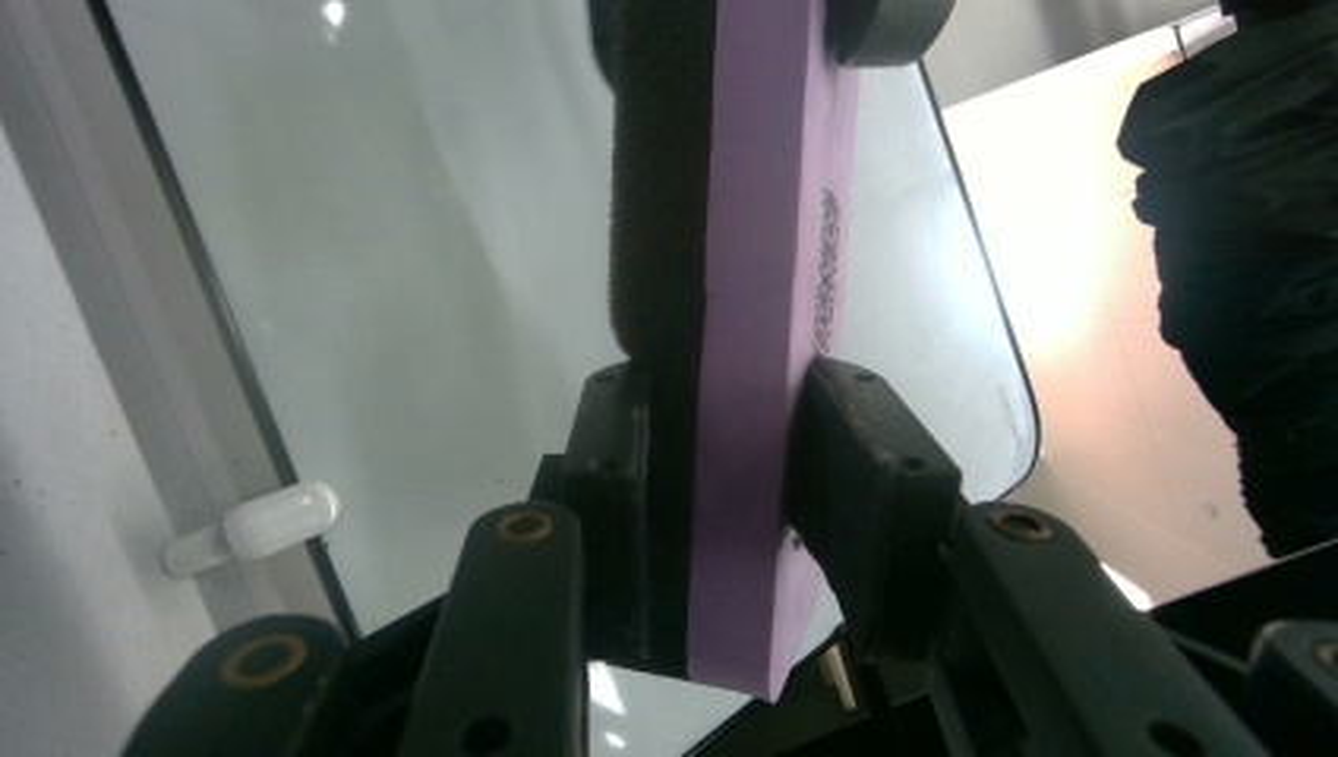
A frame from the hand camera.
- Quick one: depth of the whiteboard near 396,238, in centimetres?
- approx. 17.9 cm
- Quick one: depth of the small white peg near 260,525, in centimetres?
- approx. 14.8 cm
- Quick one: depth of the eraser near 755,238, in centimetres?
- approx. 8.7 cm
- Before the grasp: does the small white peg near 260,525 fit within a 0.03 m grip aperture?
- yes
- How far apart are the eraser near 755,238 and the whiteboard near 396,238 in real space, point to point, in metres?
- approx. 0.125 m
